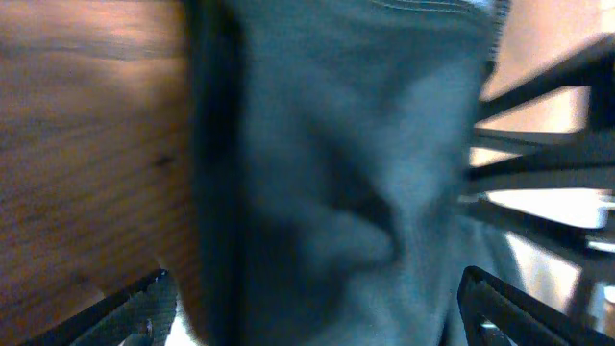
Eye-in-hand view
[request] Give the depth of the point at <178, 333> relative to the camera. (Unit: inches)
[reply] The camera is 4.0 in from the point at <178, 333>.
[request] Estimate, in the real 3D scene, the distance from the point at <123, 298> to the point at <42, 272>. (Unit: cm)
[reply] Somewhere around 2.7 cm.
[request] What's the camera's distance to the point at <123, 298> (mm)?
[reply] About 72 mm.
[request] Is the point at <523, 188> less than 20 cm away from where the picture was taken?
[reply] Yes.
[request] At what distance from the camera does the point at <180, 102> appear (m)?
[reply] Estimated at 0.102 m.
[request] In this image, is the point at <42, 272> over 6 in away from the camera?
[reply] No.
